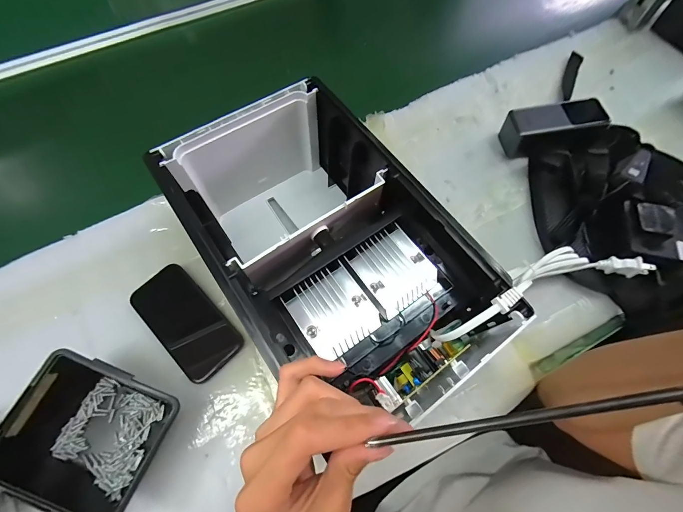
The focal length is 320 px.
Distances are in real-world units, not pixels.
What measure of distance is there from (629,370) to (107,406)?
1.633 ft

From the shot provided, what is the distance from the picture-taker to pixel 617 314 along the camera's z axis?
1.330 feet

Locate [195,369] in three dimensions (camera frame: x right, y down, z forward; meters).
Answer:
(-0.170, 0.133, 0.374)

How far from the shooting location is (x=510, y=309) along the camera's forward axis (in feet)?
0.88

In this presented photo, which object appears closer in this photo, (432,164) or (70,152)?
(432,164)

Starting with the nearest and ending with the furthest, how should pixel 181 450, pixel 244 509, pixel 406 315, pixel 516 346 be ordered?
pixel 244 509 → pixel 406 315 → pixel 181 450 → pixel 516 346

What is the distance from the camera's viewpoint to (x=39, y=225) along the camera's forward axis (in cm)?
60.2

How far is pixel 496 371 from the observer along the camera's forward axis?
36.8 cm

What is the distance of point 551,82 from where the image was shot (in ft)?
1.86

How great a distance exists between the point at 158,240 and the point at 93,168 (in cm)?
35.0

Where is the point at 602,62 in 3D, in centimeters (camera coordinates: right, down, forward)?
(50.7, -37.5, 62.1)

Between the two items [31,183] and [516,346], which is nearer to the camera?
[516,346]

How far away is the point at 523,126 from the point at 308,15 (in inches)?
31.04

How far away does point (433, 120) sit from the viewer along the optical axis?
1.770 ft

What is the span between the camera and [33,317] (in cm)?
40.7

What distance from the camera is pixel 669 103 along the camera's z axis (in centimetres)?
60.8

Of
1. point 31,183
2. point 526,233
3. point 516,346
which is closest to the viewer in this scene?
point 516,346

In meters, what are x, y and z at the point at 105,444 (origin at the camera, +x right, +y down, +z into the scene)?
(-0.257, 0.205, 0.348)

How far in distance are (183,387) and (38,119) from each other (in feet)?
1.83

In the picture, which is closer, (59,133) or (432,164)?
(432,164)

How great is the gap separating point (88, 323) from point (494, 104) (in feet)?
2.28

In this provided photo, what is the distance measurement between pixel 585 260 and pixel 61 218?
881mm

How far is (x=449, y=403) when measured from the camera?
362 mm
